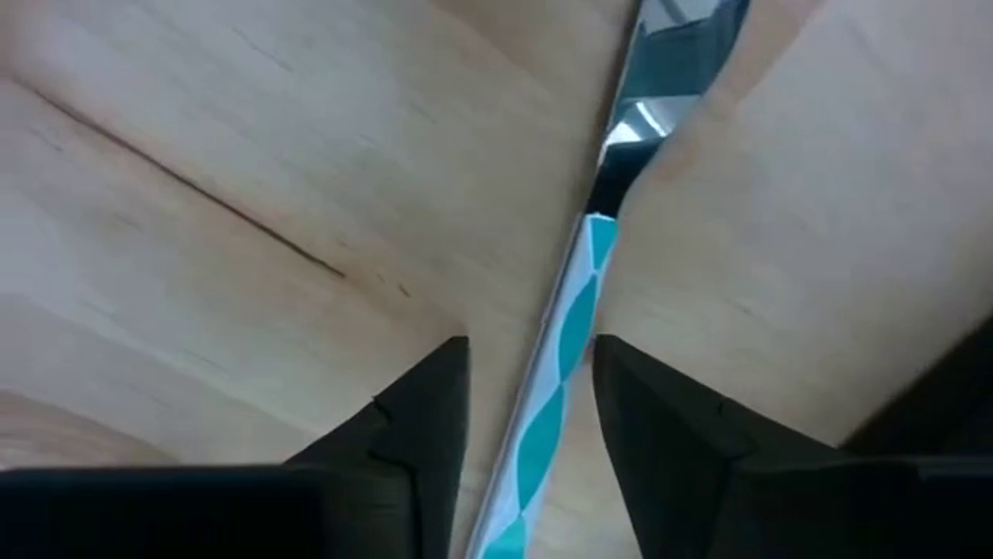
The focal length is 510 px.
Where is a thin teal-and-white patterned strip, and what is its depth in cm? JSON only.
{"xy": [505, 530], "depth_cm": 12.8}
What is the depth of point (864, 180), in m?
0.096
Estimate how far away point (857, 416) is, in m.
0.120
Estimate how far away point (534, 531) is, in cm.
13.2
